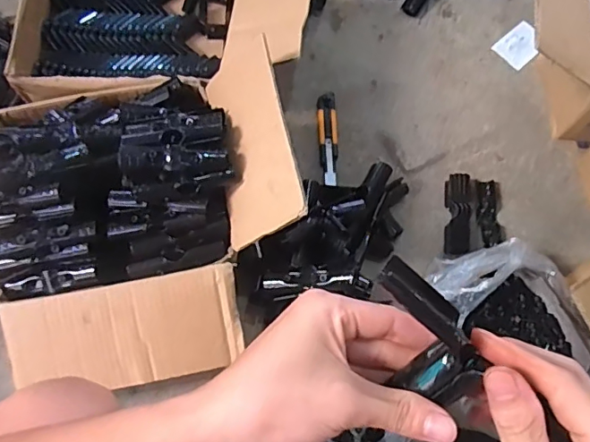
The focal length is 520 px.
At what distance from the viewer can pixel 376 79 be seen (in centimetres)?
95.4

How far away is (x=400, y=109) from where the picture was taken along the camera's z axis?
930 mm

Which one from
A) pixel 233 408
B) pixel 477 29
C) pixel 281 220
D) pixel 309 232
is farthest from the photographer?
pixel 477 29

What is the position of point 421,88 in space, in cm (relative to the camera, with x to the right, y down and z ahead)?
(22.8, -24.1, 94.2)

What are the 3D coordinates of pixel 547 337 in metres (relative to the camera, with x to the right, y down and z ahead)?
(0.366, 0.169, 0.752)

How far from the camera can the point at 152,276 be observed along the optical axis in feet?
2.238

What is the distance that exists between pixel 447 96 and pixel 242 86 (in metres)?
0.411

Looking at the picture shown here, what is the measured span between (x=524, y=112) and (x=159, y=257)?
679mm

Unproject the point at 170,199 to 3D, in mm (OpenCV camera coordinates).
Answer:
(-161, -27, 669)

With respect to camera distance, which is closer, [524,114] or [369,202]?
[369,202]

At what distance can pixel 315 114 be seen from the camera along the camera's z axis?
3.032 ft

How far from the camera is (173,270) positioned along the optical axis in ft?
2.251

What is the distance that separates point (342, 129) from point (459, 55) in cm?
27.0

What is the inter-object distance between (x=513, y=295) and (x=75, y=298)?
2.000 ft

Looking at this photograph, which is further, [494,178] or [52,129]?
[494,178]

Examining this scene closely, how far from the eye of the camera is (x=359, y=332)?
0.969 ft

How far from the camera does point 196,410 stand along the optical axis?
0.866 ft

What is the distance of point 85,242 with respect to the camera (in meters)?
0.665

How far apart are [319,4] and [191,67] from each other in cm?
28.6

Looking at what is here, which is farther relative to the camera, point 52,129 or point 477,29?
point 477,29

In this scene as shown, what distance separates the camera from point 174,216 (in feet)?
2.219

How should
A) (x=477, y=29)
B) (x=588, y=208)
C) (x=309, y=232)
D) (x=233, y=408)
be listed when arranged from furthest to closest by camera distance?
(x=477, y=29) → (x=588, y=208) → (x=309, y=232) → (x=233, y=408)

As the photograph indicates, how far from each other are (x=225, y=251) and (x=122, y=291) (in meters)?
0.142
